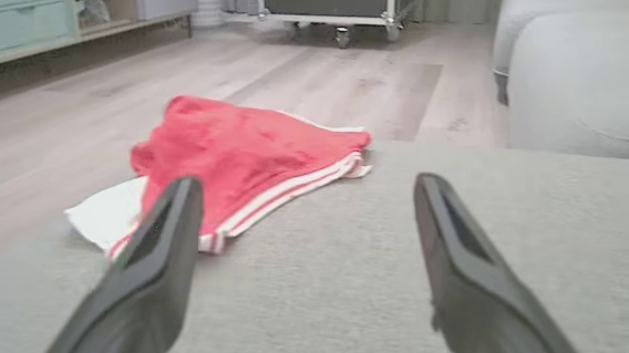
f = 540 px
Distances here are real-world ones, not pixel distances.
A straight line from the spot at (x=557, y=22) to the spot at (x=429, y=78) would be 0.93m long.
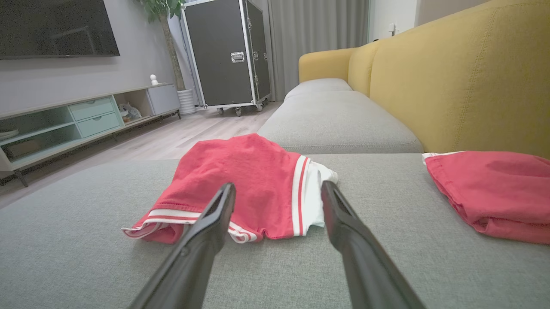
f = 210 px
A straight line from the spot at (x=256, y=253) to the spot at (x=255, y=78) would be 2.73m long.
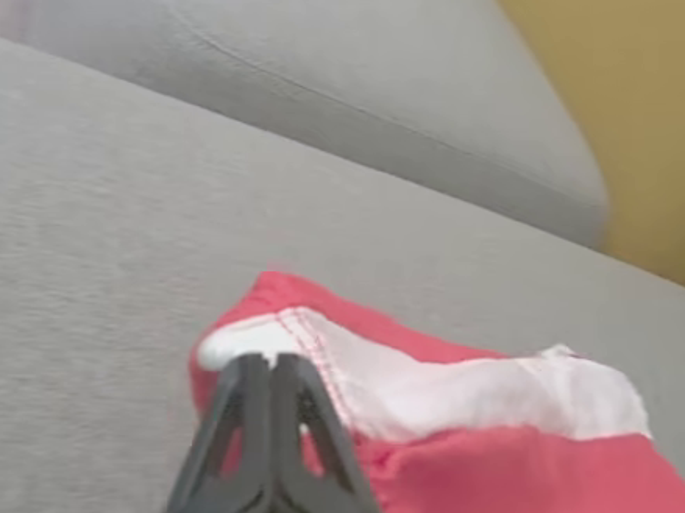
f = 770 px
A straight line from the spot at (x=517, y=7) to the spot at (x=31, y=66) would be 0.91m long.
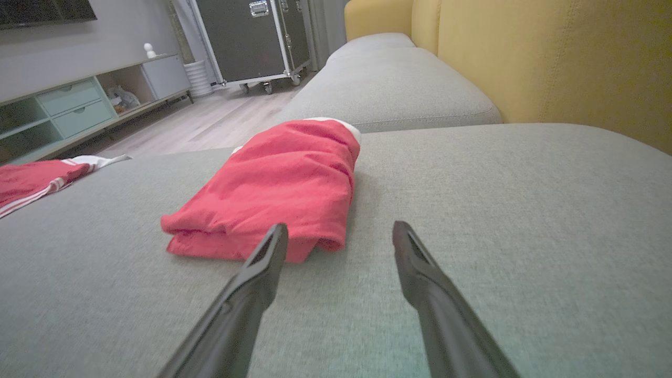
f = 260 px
A straight line from the spot at (x=352, y=285) to the spot at (x=377, y=118) would be 0.48m long.
